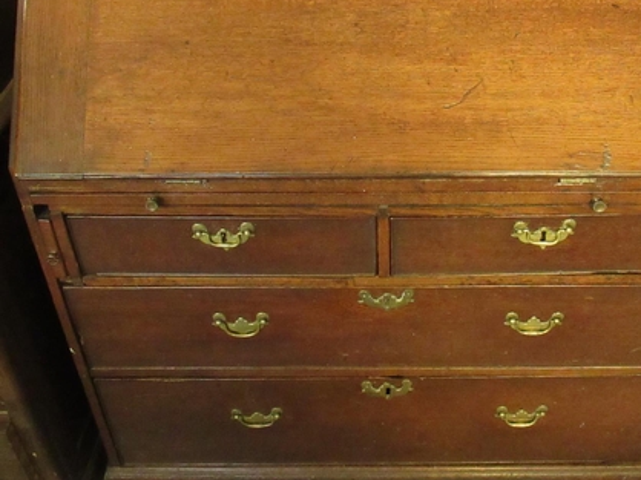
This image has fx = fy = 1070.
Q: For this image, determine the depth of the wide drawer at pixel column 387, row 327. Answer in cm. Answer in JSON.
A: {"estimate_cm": 149.0}
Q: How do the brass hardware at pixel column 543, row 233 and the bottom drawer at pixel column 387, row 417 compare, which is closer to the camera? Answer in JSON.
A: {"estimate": "brass hardware"}
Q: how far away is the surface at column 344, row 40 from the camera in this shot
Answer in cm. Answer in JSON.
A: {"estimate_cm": 136.9}
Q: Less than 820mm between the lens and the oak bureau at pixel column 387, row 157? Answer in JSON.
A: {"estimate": false}
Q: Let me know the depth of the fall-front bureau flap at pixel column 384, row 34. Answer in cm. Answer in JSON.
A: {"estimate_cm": 136.8}
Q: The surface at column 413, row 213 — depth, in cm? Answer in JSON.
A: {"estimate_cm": 137.3}
